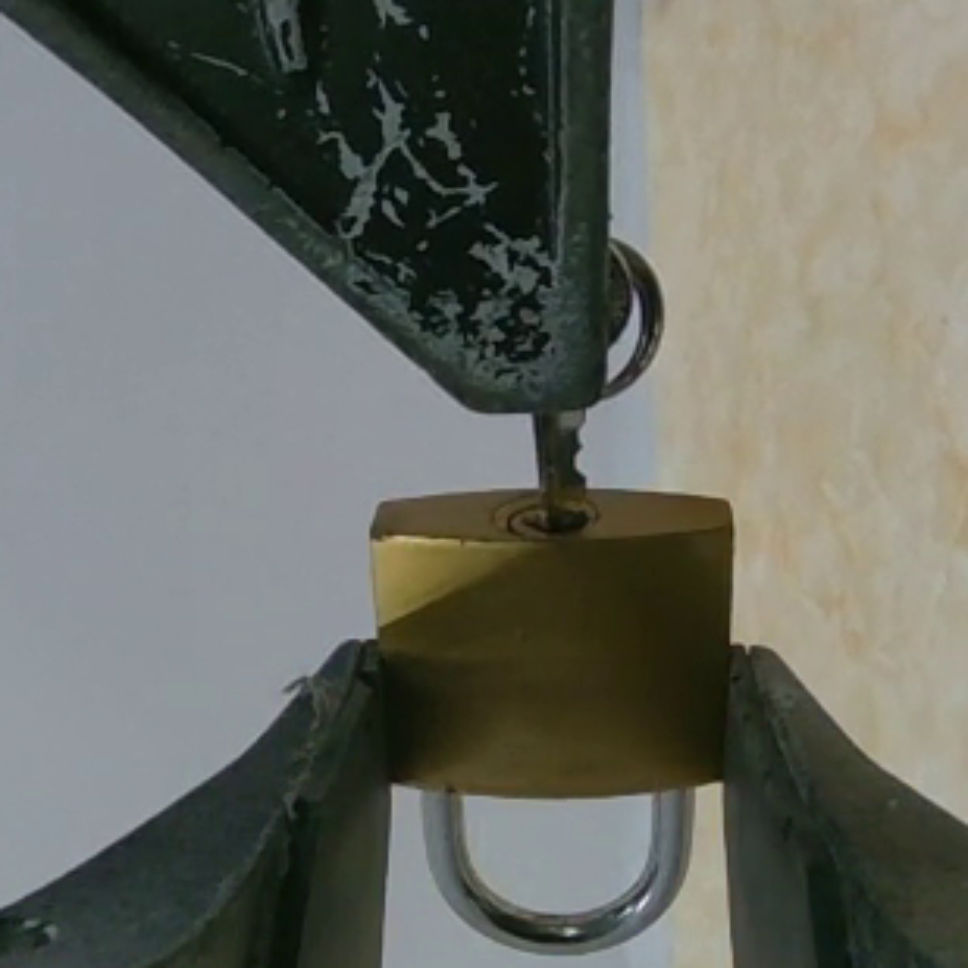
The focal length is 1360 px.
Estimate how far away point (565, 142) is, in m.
0.104
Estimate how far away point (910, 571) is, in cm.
53.8
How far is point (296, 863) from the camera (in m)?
0.088
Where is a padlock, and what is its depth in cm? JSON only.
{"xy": [546, 631], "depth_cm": 13.5}
